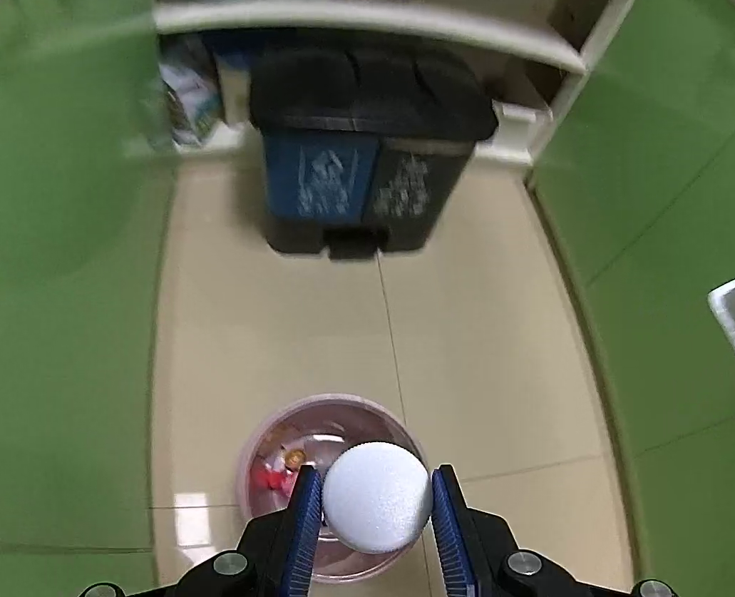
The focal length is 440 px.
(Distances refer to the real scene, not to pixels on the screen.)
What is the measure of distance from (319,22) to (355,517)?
34.31 inches

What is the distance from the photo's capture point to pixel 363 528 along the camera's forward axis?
105 mm

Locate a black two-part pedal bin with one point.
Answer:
[368,165]

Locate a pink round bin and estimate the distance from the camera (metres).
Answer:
(329,440), 0.636 metres

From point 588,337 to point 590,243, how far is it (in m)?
0.221

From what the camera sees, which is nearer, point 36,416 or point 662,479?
point 36,416

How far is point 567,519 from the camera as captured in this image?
724mm

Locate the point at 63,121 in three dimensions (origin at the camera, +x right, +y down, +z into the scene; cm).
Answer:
(-31.6, -20.4, 35.7)

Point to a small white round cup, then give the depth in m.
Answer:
(376, 495), 0.109 m

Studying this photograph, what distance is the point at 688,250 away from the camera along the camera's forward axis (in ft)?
2.030

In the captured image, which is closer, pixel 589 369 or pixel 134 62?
pixel 134 62

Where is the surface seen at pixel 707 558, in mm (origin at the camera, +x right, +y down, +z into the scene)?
(607, 423, 492)

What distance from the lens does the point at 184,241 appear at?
2.997ft

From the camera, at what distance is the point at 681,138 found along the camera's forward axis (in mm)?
604

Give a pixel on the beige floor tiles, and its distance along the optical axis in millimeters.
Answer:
(485, 333), 910 millimeters

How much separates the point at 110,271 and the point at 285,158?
32.7cm

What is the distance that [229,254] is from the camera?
912 mm

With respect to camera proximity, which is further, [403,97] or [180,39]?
[180,39]

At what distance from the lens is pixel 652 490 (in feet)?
2.203

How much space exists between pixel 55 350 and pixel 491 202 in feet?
3.425

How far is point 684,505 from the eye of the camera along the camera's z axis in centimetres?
58.0
